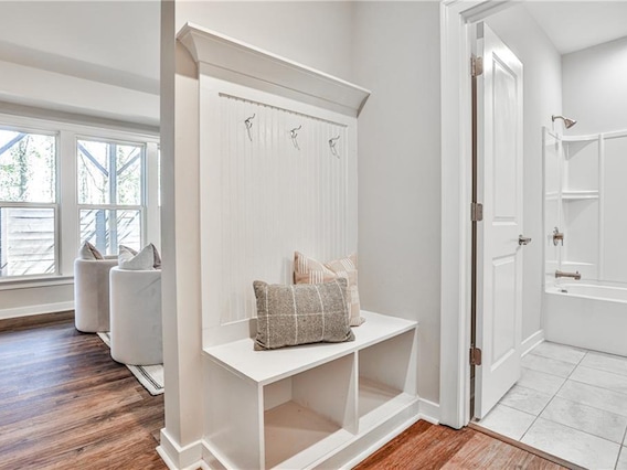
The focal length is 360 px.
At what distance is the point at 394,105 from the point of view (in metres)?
2.06

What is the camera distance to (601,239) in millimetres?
3544

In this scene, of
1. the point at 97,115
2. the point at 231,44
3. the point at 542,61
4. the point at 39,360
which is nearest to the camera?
the point at 231,44

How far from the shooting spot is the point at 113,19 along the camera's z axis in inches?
109

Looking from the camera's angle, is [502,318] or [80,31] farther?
[80,31]

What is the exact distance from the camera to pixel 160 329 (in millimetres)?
2661

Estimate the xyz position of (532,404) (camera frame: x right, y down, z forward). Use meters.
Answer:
(1.23, 0.96, 2.09)

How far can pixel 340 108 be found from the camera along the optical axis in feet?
7.01

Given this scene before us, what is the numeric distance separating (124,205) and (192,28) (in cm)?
399

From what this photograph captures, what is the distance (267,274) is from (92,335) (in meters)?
2.49

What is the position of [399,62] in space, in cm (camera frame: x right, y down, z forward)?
(47, -96, 203)

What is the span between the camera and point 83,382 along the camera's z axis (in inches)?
91.1

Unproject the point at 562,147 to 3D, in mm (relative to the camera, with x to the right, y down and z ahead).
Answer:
(2441, -863, 3665)

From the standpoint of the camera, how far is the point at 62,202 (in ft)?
13.7

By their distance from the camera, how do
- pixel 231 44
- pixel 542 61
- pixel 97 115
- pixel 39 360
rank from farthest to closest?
1. pixel 97 115
2. pixel 542 61
3. pixel 39 360
4. pixel 231 44

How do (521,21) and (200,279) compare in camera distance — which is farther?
(521,21)

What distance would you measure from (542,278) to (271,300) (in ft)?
8.86

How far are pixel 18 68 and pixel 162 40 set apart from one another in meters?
3.29

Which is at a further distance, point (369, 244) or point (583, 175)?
point (583, 175)

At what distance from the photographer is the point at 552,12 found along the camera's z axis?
9.66 ft

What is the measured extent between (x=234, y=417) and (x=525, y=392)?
6.00ft

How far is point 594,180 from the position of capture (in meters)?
3.60

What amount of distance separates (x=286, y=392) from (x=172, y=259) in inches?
38.9
